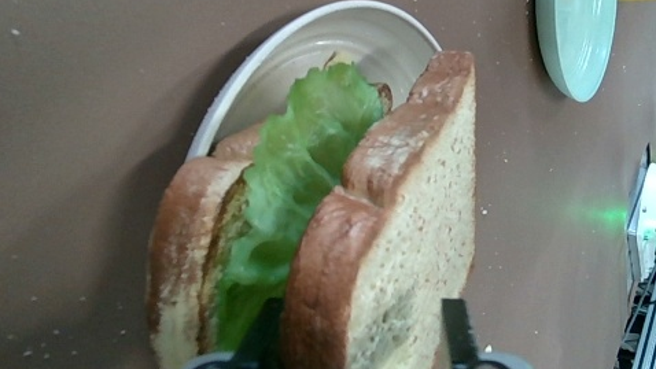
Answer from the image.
Q1. Move the end effector until it points at the sandwich — how far in each direction, sideways and vertical?
A1. The move is 0.3 inches left and 1.6 inches up.

Q2. how far away is the sandwich from the camera in this shot
A2. Close to 5.6 inches.

